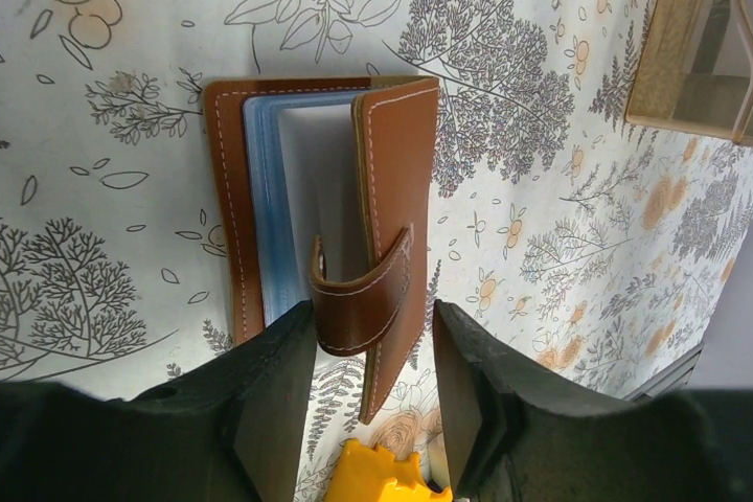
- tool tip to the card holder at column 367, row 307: 1.3 inches
